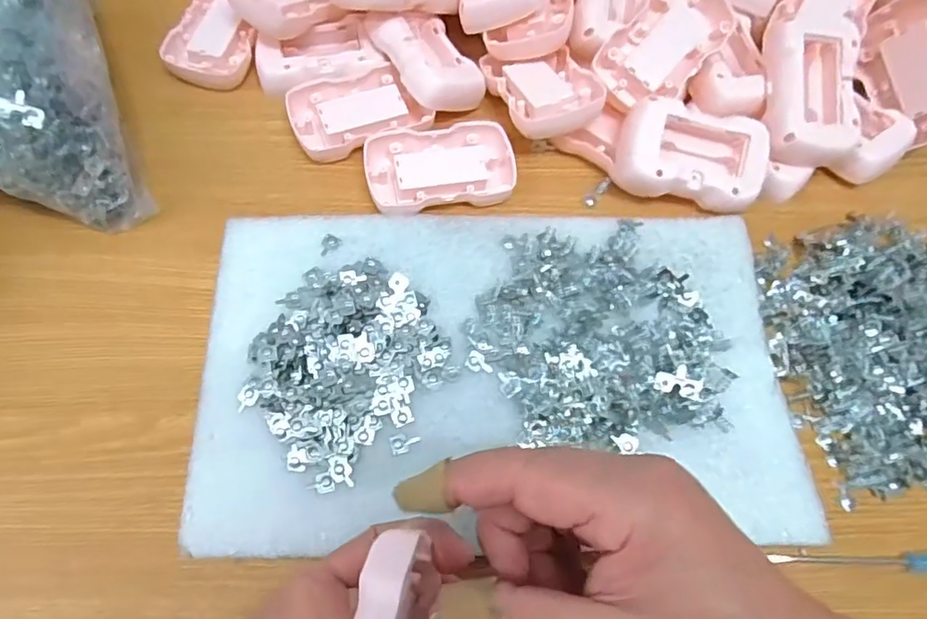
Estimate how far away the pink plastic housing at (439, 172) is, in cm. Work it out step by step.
Edge pixels: (364, 176), (515, 159)
Real size ≈ 9.1 cm
Apparent size = √((515 − 364)² + (176 − 159)²) = 152 px
Focal length ≈ 560 px
Depth = focal length × real size / apparent size = 560 × 9.1 / 152 = 33.5 cm
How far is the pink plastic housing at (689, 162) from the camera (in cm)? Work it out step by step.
Edge pixels: (617, 140), (767, 172)
Real size ≈ 9.1 cm
Apparent size = √((767 − 617)² + (172 − 140)²) = 153 px
Depth = focal length × real size / apparent size = 560 × 9.1 / 153 = 33.3 cm
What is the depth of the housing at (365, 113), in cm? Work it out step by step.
Edge pixels: (309, 157), (433, 111)
Real size ≈ 8.3 cm
Apparent size = √((433 − 309)² + (157 − 111)²) = 132 px
Depth = focal length × real size / apparent size = 560 × 8.3 / 132 = 35.2 cm
